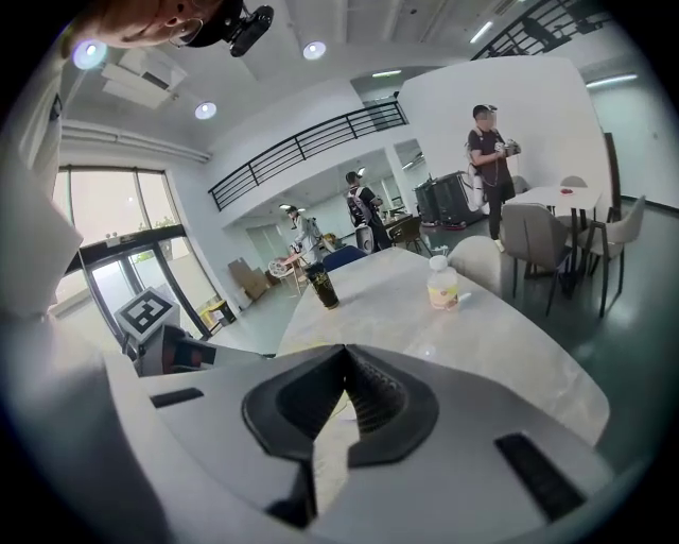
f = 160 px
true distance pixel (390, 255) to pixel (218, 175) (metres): 5.47
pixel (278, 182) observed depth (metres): 3.68
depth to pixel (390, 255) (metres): 0.90
